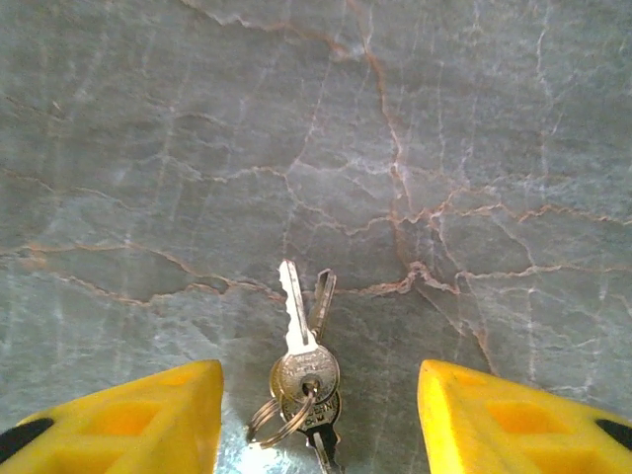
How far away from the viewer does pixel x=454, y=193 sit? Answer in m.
0.104 meters
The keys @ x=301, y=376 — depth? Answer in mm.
104 millimeters
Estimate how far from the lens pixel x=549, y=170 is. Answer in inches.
3.9 inches
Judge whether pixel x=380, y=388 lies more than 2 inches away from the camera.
yes
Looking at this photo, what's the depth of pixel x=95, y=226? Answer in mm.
125 millimeters
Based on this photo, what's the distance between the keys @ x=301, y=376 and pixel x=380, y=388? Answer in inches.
0.8 inches
